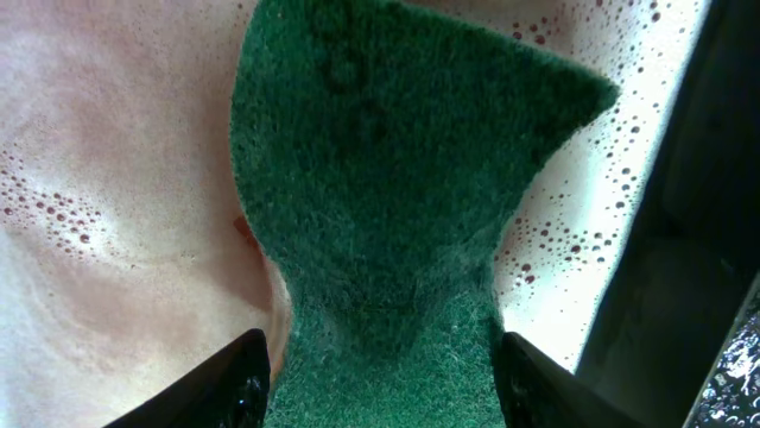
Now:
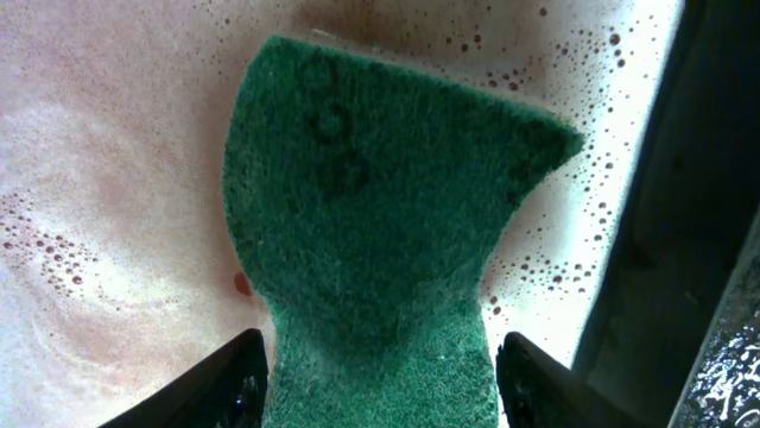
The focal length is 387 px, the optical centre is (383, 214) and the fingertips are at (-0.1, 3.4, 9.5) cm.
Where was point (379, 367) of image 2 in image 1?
[396, 338]
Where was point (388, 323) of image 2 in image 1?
[405, 291]
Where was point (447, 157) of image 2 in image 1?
[470, 109]
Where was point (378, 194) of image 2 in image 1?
[395, 149]
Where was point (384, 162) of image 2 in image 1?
[402, 113]
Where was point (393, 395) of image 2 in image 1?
[409, 366]
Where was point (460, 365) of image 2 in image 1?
[473, 334]
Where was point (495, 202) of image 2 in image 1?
[519, 161]
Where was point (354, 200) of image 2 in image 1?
[370, 155]
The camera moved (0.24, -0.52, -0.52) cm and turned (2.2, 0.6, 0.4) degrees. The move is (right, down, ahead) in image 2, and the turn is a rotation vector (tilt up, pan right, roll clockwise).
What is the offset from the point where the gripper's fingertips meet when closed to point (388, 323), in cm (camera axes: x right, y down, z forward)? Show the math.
Match in image 1: (405, 291)
Lens distortion: small
With the camera's turn undone = (405, 291) rotated by (-2.2, -0.6, -0.4) degrees = (402, 306)
Shift in y = 306 − 323 = -17 px
Pixels from centre = 306 − 214 = 92 px
Depth = (focal length × move down − pixels from centre × move ahead) / shift = (387 × (-0.52) − 92 × (-0.52)) / (-17) = (-201.24 − (-47.84)) / (-17) = -153.4 / (-17) = 9.0 cm
Right of the camera = (x − centre x) × depth / focal length = (388 − 383) × 9.0 / 387 = 0.1 cm
Down from the camera = (y − centre y) × depth / focal length = (323 − 214) × 9.0 / 387 = 2.5 cm
From the fingertips = (right, down, depth) − fingertips = (0.1, 2.5, 9.0) − (-0.1, 3.4, 9.5) = (0.2, -0.9, -0.5) cm
Between the fingers? yes
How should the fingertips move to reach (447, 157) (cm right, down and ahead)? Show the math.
Match in image 1: (470, 109)
Lens distortion: small
With the camera's turn undone = (470, 109) rotated by (-2.2, -0.6, -0.4) degrees = (464, 124)
Shift in y = 124 − 157 = -33 px
Pixels from centre = 124 − 214 = -90 px
Depth = (focal length × move down − pixels from centre × move ahead) / shift = (387 × (-0.52) − (-90) × (-0.52)) / (-33) = (-201.24 − 46.8) / (-33) = -248.04 / (-33) = 7.5 cm
Right of the camera = (x − centre x) × depth / focal length = (447 − 383) × 7.5 / 387 = 1.2 cm
Down from the camera = (y − centre y) × depth / focal length = (157 − 214) × 7.5 / 387 = -1.1 cm
From the fingertips = (right, down, depth) − fingertips = (1.2, -1.1, 7.5) − (-0.1, 3.4, 9.5) = (1.3, -4.5, -2.0) cm
Between the fingers? no
